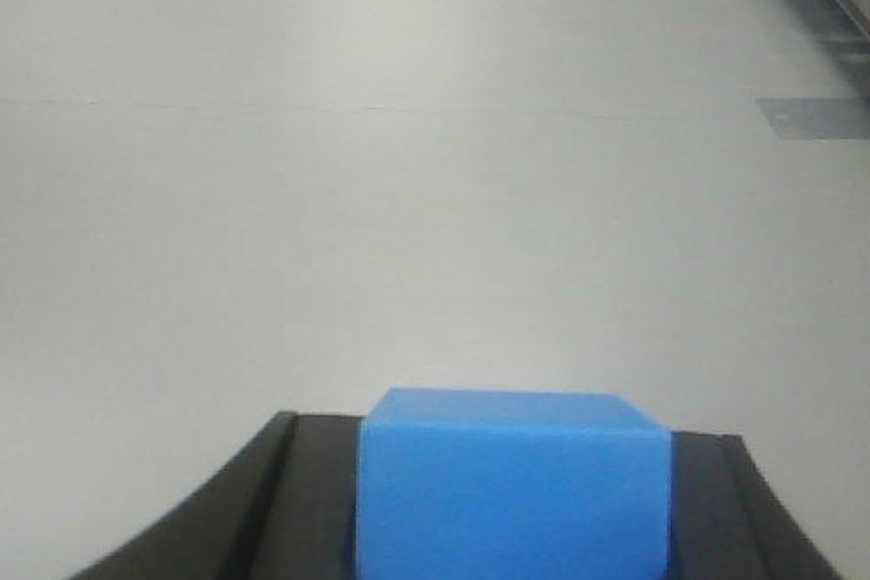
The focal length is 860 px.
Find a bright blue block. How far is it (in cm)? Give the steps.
Position in the image: (513, 511)
Edges: (358, 563), (665, 563)
Apparent span = 665 - 358 = 307 px
True span ≈ 3.3 cm
Distance = focal length · true span / apparent span = 860 · 3.3 / 307 = 9.2 cm
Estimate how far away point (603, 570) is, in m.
0.093
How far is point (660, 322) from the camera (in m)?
1.433
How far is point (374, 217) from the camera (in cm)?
151.1
